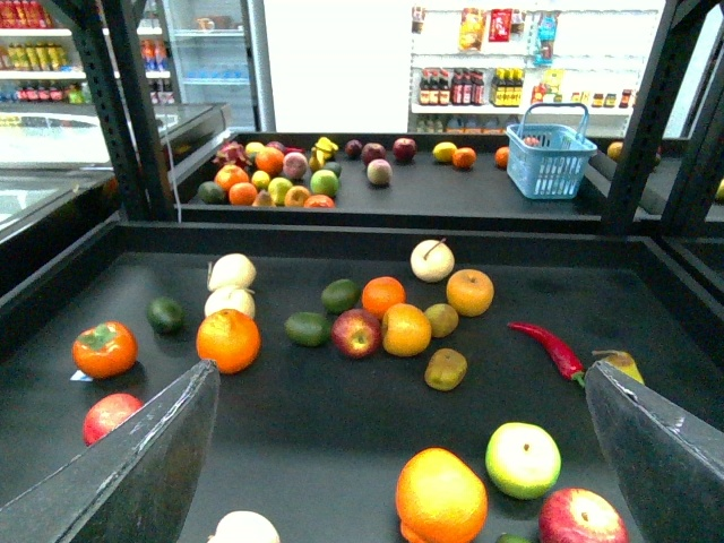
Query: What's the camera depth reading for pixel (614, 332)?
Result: The distance from the camera to pixel (614, 332) comes out to 82.5 centimeters.
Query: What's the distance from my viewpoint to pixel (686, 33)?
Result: Measured from the camera, pixel (686, 33) is 76.7 centimeters away.
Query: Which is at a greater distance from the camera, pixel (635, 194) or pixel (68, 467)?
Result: Between pixel (635, 194) and pixel (68, 467), the greater distance from the camera belongs to pixel (635, 194).
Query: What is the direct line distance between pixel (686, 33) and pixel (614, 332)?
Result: The Euclidean distance from pixel (686, 33) to pixel (614, 332) measures 53.1 centimeters.
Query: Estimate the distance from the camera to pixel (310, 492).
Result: Pixel (310, 492) lies at roughly 54.4 centimeters from the camera.
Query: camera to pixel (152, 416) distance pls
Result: The estimated depth of pixel (152, 416) from the camera is 7.7 centimeters.
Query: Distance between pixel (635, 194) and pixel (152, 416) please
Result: Measured point to point, pixel (635, 194) and pixel (152, 416) are 111.0 centimeters apart.
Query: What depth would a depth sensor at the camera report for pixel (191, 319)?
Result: The photo places pixel (191, 319) at a depth of 84.9 centimeters.
